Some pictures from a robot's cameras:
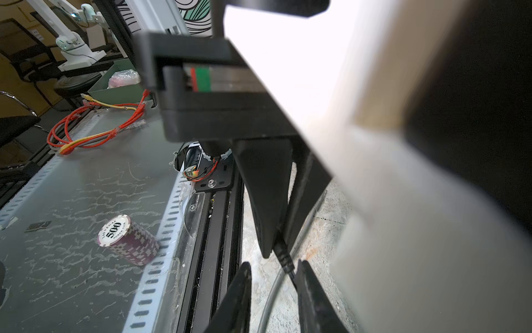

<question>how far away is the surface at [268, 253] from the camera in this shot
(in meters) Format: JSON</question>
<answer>{"result_m": 0.111}</answer>
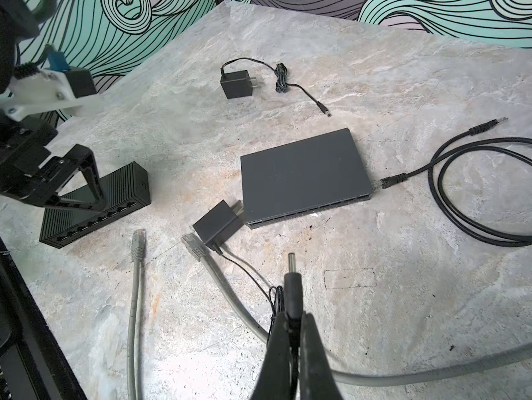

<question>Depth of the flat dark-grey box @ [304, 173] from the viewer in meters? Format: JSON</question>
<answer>{"result_m": 0.291}</answer>
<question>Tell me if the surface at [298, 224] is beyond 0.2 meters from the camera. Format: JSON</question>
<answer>{"result": true}</answer>
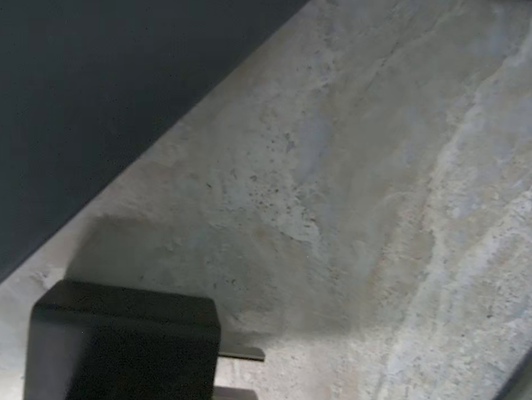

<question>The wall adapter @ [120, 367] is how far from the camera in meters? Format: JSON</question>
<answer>{"result_m": 0.092}</answer>
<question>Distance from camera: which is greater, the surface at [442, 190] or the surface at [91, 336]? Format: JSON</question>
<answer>{"result": "surface at [442, 190]"}</answer>
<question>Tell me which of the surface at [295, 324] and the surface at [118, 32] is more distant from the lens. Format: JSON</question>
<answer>{"result": "surface at [295, 324]"}</answer>
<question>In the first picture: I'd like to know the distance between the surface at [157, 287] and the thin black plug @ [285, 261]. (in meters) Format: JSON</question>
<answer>{"result_m": 0.248}</answer>
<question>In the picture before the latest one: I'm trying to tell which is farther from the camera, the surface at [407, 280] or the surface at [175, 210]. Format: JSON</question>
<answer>{"result": "surface at [175, 210]"}</answer>
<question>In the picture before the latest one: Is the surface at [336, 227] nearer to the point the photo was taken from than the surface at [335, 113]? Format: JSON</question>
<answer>{"result": true}</answer>
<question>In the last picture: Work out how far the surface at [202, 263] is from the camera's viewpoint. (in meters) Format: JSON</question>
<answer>{"result_m": 0.118}</answer>
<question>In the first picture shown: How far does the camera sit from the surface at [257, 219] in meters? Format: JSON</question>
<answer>{"result_m": 0.095}</answer>
